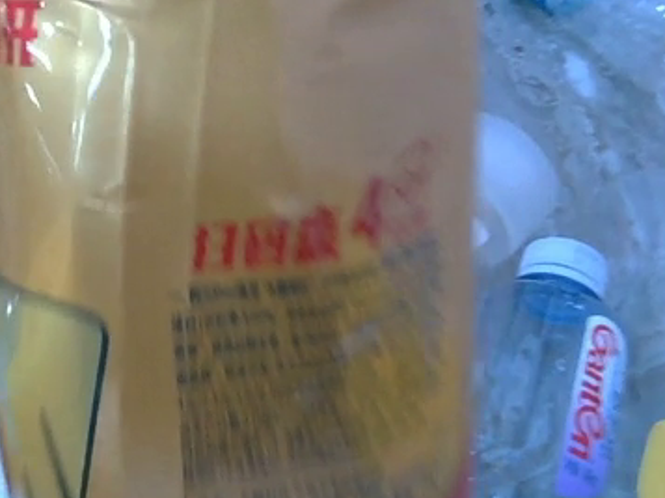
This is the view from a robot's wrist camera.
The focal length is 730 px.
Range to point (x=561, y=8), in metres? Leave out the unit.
0.377

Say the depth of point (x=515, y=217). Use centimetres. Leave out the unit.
28.6

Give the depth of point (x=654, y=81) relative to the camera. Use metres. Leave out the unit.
0.379

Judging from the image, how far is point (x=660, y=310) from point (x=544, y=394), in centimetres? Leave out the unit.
6.4

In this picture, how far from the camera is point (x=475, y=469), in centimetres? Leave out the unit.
28.2

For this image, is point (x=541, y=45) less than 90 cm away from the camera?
yes

